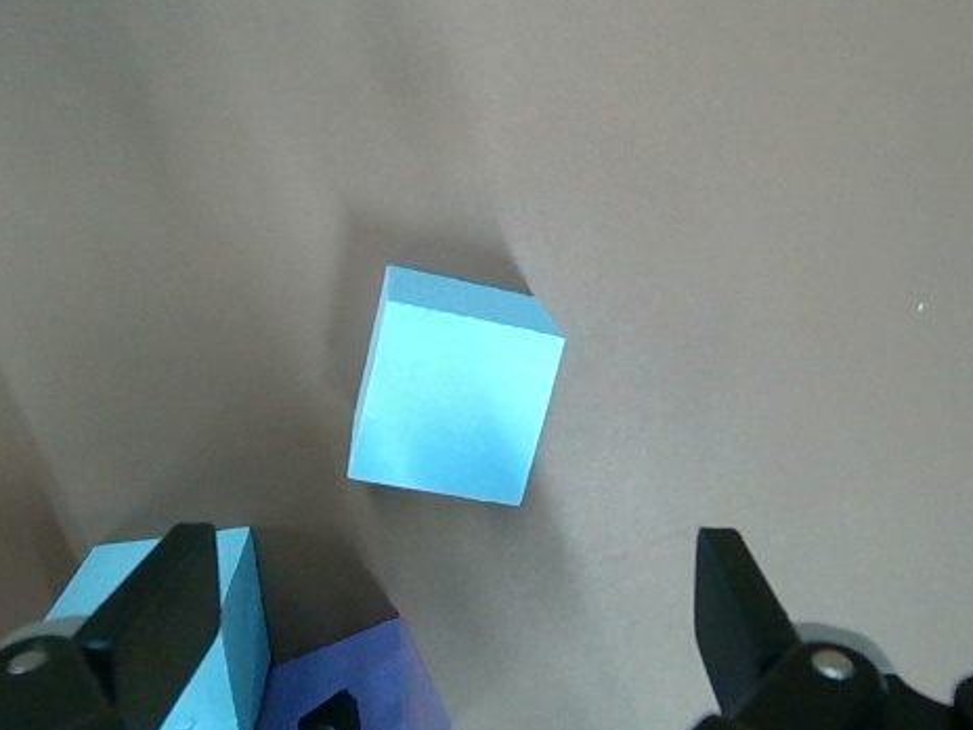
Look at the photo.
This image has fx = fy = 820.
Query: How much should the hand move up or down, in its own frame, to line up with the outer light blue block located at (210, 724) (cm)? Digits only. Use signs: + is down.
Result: 10.2
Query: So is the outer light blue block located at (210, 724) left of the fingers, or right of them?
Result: left
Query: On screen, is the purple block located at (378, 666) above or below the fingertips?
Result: below
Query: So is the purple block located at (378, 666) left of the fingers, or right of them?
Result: left
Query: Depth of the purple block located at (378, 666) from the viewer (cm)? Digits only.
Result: 31.0
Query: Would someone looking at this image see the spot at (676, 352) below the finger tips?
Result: no
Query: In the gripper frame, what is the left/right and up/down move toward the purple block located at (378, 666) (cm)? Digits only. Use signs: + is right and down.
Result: [-3.9, 10.3]
